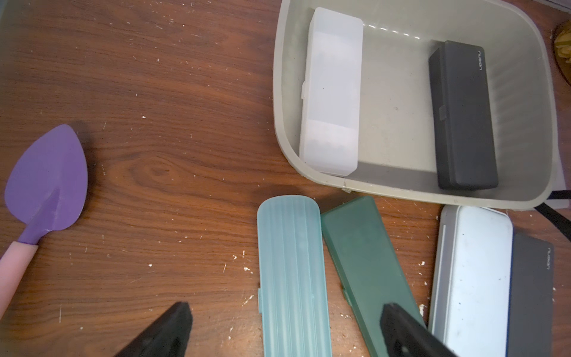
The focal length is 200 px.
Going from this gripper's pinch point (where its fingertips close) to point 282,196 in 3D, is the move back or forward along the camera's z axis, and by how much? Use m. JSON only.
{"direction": "forward", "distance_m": 0.136}

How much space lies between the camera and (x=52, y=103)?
0.736ft

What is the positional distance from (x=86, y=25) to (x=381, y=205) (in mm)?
424

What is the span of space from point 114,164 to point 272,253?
0.664 ft

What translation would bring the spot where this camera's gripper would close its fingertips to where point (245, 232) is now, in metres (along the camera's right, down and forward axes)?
(-0.048, -0.001, 0.145)

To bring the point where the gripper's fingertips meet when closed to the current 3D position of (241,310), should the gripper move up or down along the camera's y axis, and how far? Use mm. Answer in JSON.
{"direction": "down", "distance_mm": 80}

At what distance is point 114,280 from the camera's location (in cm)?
21.2

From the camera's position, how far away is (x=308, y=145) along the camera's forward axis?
235 mm

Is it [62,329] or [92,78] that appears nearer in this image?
[62,329]

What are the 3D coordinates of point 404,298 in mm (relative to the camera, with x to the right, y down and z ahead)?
(140, 121, 235)

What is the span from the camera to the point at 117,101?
0.772 feet

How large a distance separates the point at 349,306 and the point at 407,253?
0.104 m

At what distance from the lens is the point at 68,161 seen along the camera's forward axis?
208 mm

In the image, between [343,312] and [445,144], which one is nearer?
[343,312]

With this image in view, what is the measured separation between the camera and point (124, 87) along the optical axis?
0.784 ft

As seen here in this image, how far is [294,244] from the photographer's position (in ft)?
0.754

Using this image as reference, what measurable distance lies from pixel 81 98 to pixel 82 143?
0.168 feet

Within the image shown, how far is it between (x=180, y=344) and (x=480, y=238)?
0.340 m

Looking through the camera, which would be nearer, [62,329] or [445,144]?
[62,329]

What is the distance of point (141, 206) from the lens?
0.225 m

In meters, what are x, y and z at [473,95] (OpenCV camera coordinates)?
(0.264, -0.123, 0.280)

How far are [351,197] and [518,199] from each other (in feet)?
0.659

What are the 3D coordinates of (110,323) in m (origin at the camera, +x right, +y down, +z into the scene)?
(-0.182, 0.130, 0.207)

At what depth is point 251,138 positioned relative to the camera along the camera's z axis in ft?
0.839

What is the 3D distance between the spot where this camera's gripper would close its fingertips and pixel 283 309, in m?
0.146
